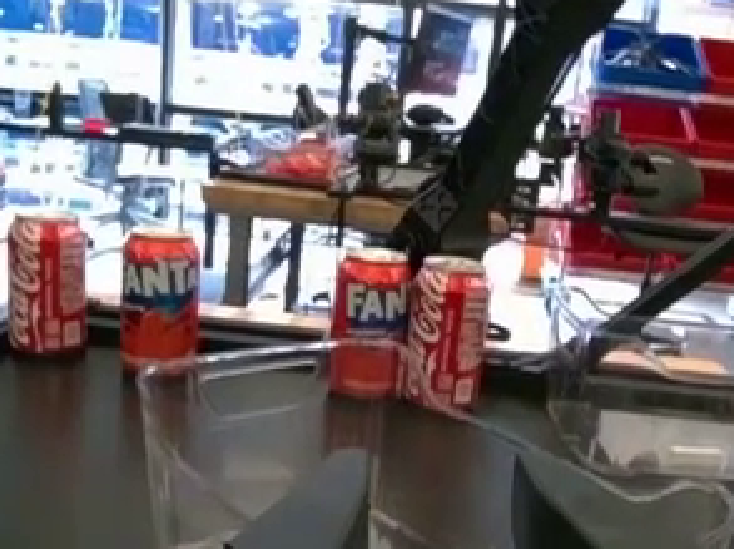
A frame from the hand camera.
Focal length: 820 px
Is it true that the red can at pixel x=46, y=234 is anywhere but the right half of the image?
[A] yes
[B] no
A
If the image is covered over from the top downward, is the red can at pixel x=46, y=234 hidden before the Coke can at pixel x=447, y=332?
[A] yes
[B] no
A
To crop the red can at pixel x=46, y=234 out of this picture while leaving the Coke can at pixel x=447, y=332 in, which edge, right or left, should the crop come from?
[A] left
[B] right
A
